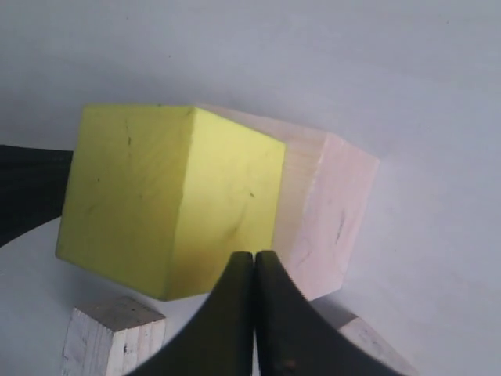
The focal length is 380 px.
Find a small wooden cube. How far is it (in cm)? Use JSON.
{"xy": [115, 334], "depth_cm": 25.8}
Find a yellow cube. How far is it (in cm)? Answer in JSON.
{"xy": [174, 186], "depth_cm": 12.0}
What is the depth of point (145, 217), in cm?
12.6
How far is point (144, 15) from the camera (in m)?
0.355
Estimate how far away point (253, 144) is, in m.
0.141
